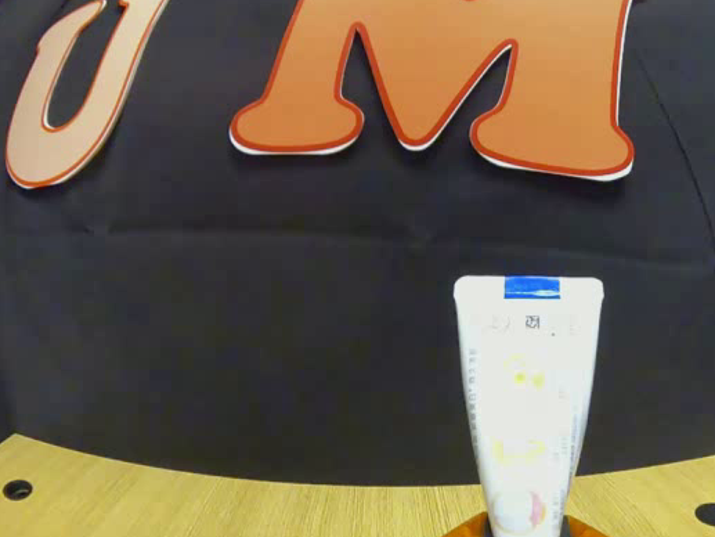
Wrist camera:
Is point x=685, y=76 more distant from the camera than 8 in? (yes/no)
yes
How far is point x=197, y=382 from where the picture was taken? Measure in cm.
46.9 cm
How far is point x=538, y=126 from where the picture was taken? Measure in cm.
36.5 cm
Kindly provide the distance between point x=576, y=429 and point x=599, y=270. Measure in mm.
361 mm
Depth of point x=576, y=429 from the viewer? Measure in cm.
9.4 cm
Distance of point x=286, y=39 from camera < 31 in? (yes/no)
yes
